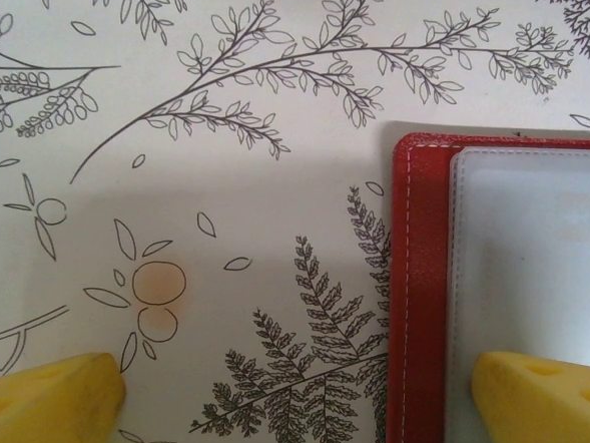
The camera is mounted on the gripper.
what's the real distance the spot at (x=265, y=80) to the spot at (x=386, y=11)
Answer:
Approx. 1.4 inches
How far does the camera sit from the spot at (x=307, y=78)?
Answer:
Approx. 3.8 inches
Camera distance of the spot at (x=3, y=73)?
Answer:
Approx. 3.6 inches
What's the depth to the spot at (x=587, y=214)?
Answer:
Approx. 3.7 inches
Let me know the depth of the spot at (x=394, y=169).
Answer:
Approx. 3.8 inches
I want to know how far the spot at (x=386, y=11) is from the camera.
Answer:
Approx. 3.9 inches
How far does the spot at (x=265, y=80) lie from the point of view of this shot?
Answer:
Approx. 3.8 inches
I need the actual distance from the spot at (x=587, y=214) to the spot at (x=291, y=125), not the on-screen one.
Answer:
Approx. 3.0 inches
